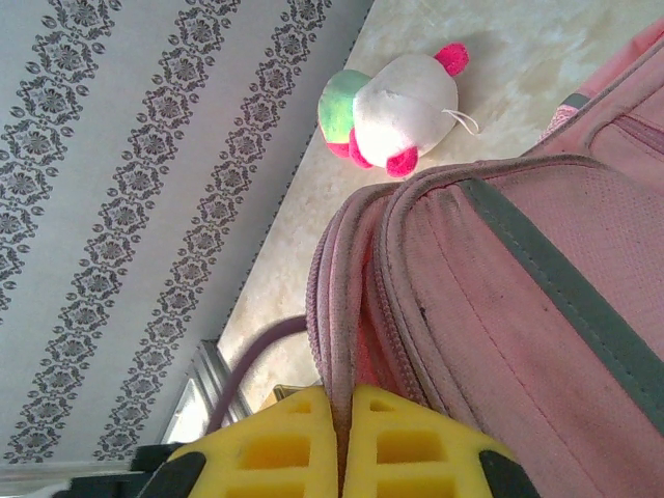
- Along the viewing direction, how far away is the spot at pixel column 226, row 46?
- 615 mm
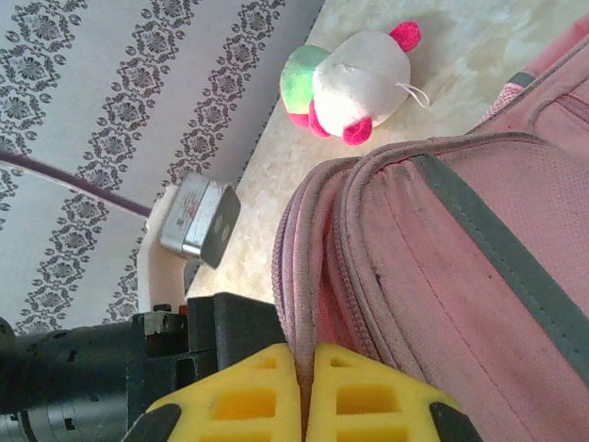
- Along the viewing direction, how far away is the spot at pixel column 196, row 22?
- 603 mm
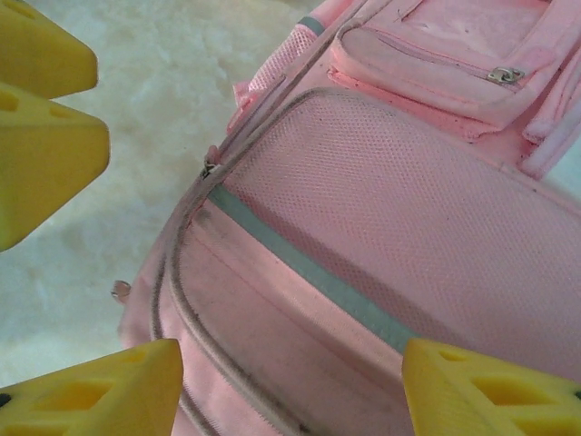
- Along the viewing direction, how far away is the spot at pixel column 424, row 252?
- 158 mm
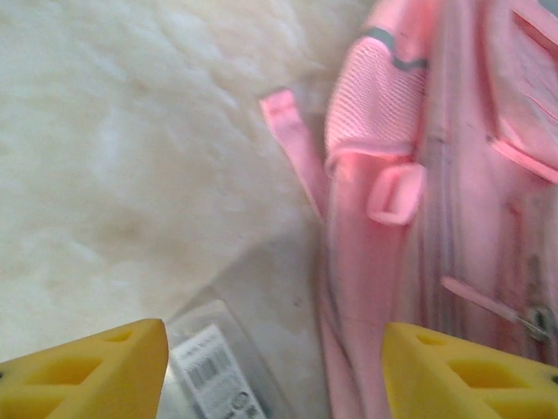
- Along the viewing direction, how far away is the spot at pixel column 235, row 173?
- 218 mm
